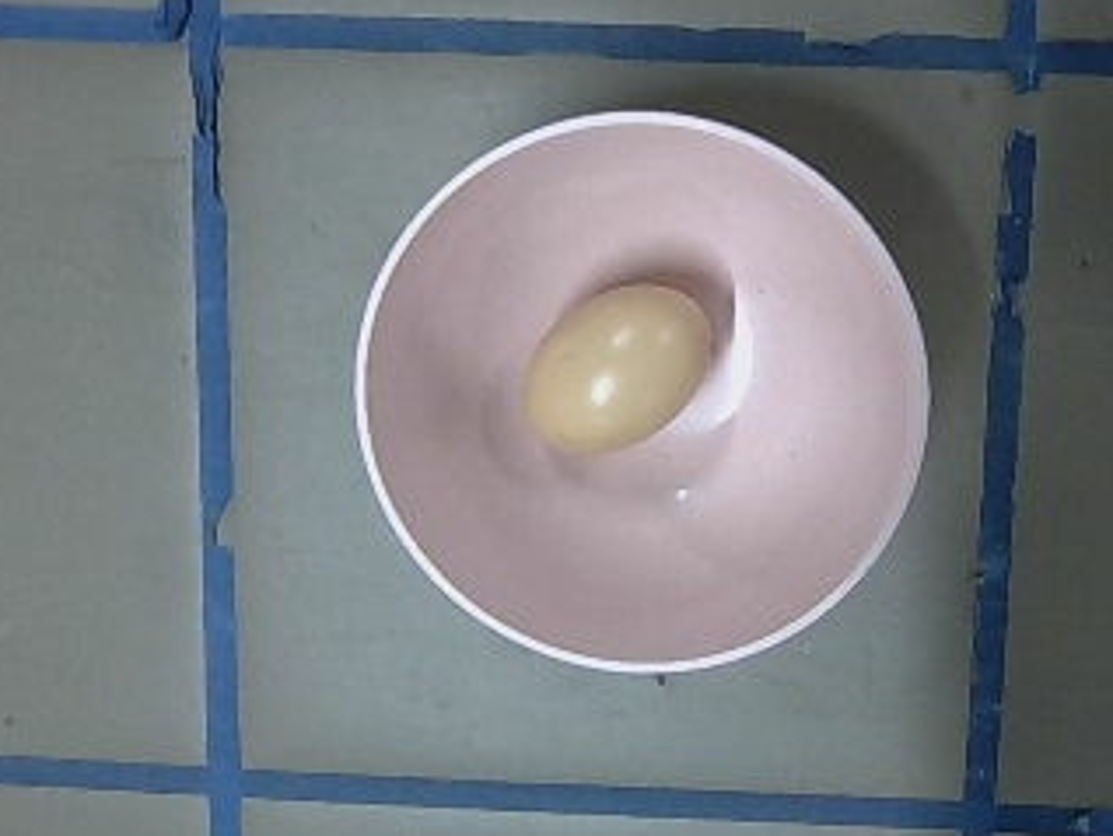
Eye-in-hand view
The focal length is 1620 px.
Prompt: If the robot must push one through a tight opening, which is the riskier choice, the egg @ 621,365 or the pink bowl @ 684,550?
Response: the pink bowl

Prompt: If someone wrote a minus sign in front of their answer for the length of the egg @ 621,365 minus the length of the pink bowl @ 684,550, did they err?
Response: no

